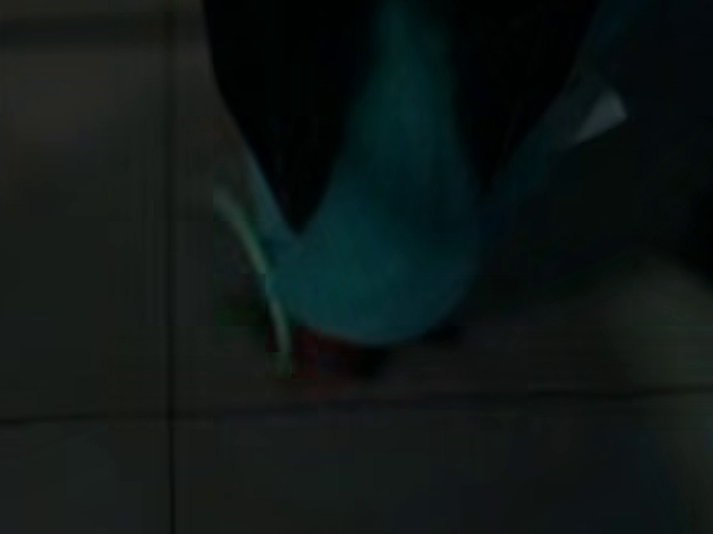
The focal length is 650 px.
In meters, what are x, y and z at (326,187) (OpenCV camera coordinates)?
(-0.004, -0.011, 0.089)

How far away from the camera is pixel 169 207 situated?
2.139 ft

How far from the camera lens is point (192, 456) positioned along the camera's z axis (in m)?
0.62

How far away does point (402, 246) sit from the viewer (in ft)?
0.31

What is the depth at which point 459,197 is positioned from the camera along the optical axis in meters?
0.09

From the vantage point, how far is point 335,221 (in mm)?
91

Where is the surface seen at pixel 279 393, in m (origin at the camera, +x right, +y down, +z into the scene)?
(-0.077, 0.126, 0.632)

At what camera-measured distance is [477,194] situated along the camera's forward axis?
90 millimetres

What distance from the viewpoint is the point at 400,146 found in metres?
0.09

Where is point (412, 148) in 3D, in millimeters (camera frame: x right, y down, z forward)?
(7, -16, 87)

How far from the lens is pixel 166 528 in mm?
613

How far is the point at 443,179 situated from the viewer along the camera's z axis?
0.09 m
